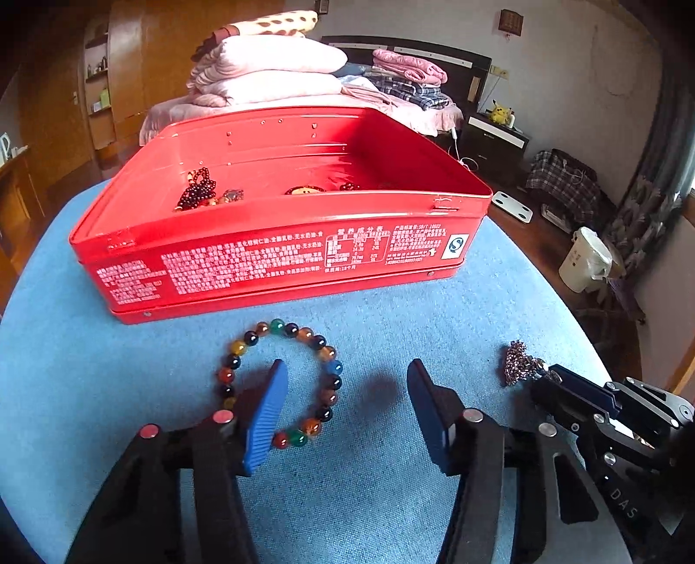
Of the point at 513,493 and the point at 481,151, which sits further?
the point at 481,151

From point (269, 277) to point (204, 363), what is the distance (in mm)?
58

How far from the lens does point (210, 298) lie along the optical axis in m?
0.134

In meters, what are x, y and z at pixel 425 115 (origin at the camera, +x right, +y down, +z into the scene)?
(0.483, -1.120, 1.330)

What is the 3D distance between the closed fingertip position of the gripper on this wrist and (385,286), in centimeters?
6.2

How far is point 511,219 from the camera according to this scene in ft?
4.464

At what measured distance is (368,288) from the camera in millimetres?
167

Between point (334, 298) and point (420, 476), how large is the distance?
0.360ft

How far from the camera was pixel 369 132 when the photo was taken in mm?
280

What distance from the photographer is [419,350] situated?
14.3cm

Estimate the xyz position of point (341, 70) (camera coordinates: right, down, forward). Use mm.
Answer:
(-53, -2048, 1784)

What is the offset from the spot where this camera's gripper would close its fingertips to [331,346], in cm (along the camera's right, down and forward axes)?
(-0.8, -1.0, 0.0)

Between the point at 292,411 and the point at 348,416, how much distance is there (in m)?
0.026

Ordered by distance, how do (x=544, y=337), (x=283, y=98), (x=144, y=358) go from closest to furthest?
1. (x=144, y=358)
2. (x=544, y=337)
3. (x=283, y=98)

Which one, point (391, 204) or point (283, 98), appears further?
point (283, 98)

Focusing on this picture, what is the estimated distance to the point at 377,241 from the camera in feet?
0.453

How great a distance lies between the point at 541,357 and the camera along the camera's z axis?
14.5cm

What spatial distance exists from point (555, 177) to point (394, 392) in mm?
2190

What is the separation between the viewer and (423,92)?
1237 millimetres

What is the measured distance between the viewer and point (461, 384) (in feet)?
0.428

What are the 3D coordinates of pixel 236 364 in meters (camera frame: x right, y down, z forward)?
(-0.054, 0.034, 0.120)

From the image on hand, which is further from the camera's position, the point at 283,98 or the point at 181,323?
the point at 283,98

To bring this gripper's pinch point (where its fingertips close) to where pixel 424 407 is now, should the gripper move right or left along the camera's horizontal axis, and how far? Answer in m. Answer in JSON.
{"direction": "right", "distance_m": 0.028}

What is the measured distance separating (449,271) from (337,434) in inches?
5.14

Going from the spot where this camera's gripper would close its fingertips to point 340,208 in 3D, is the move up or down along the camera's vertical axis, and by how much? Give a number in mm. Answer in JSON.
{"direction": "up", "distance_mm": 74}

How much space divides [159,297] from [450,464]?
0.504 ft

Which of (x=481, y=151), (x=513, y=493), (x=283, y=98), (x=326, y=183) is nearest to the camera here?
(x=513, y=493)
